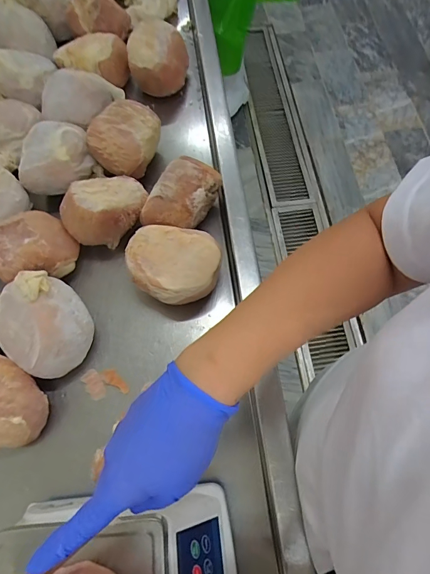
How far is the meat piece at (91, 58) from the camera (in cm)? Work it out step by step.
Endpoints: (54, 52), (129, 77)
Physical size ≈ 16.4 cm
Size in pixels = √((129 - 54)² + (77 - 52)²) = 79 px
Focal length ≈ 360 px
Distance = focal length × physical size / size in pixels = 360 × 16.4 / 79 = 74.7 cm
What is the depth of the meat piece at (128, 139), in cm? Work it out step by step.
Endpoints: (123, 99), (123, 175)
Physical size ≈ 13.6 cm
Size in pixels = 175 - 99 = 76 px
Distance = focal length × physical size / size in pixels = 360 × 13.6 / 76 = 64.4 cm
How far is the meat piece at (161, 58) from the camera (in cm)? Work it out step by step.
Endpoints: (157, 19), (157, 97)
Physical size ≈ 16.2 cm
Size in pixels = 97 - 19 = 78 px
Distance = focal length × physical size / size in pixels = 360 × 16.2 / 78 = 74.8 cm
